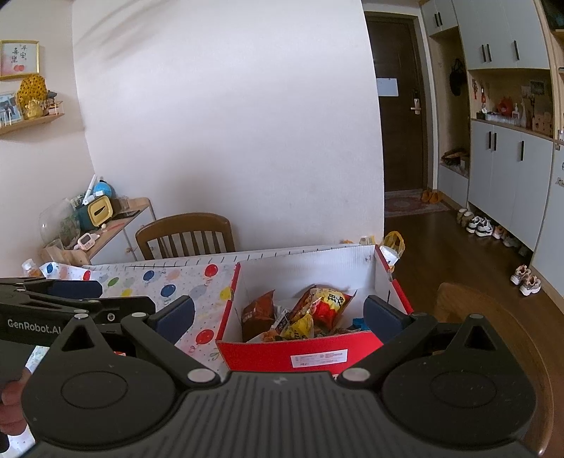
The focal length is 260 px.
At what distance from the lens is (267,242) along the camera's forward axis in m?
1.46

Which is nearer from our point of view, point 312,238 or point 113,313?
point 113,313

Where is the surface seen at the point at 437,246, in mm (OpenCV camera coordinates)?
(1275, 93, 1849)

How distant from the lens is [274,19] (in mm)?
921

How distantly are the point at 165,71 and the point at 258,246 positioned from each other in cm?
108.2

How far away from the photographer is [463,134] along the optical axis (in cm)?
227.5

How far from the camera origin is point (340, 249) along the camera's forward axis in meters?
0.50

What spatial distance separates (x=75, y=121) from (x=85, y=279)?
1.01m

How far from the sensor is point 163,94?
1.10 meters

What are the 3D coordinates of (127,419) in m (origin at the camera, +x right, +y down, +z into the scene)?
(-0.030, 0.037, 0.036)

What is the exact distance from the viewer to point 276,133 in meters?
1.19

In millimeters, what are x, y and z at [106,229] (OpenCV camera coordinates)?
(-843, -28, 1086)

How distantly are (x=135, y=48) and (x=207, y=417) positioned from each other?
1.56 meters

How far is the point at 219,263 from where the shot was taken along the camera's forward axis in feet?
2.35

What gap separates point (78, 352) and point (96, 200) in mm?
1374

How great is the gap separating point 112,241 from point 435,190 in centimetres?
305.5

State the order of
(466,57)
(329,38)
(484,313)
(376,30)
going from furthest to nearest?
1. (376,30)
2. (466,57)
3. (329,38)
4. (484,313)

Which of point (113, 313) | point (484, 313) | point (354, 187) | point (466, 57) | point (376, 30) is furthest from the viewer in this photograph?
point (376, 30)

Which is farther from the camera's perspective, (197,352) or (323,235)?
(323,235)

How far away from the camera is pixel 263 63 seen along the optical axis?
1.03 metres

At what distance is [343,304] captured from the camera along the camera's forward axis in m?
0.44

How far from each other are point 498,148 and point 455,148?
1.02 metres

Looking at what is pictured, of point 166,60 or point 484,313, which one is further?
point 166,60
